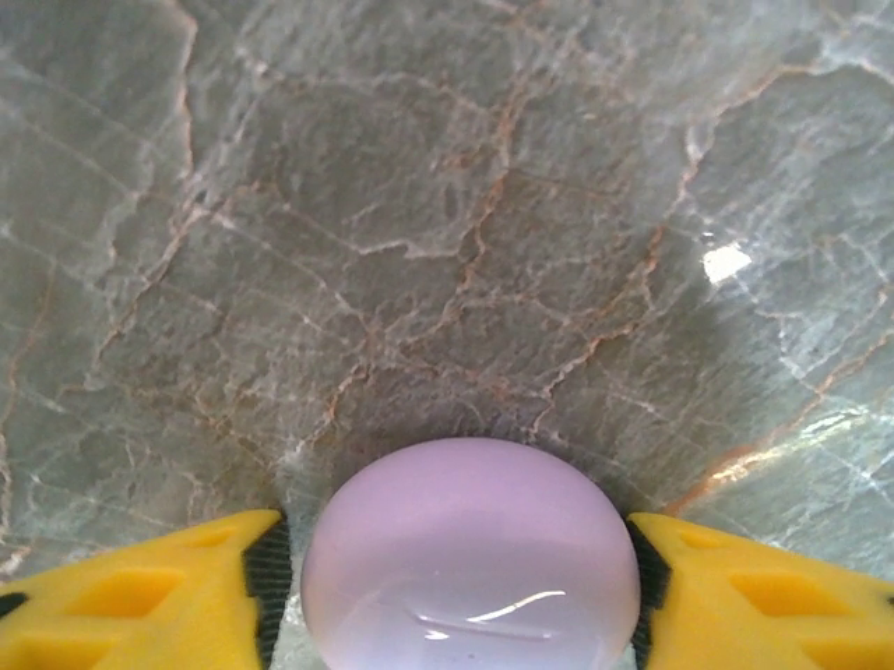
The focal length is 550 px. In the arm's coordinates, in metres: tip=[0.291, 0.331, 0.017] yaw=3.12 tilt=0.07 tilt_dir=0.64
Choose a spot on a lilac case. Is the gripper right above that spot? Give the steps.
Lilac case: at (471, 552)
Going straight down, the gripper lands at: (454, 535)
Gap right in the picture ≈ 0.003 m
Gap up in the picture ≈ 0.011 m, ignoring height (the point only appears below the landing spot because of the viewpoint)
Picture right, in the arm's axes = (cos(yaw), sin(yaw)) = (cos(3.12), sin(3.12)) = (-1.000, 0.022)
Picture up, in the arm's axes = (-sin(yaw), cos(yaw)) = (-0.022, -1.000)
Move = gap right · picture right + gap up · picture up = 0.003 · (-1.000, 0.022) + 0.011 · (-0.022, -1.000) = (-0.003, -0.011) m
Target = tip + move = (0.291, 0.331) + (-0.003, -0.011) = (0.288, 0.320) m
Length of the move = √((-0.003)² + (-0.011)²) = 0.011 m
Lined up (within 0.02 m)? 0.011 < 0.02, so yes
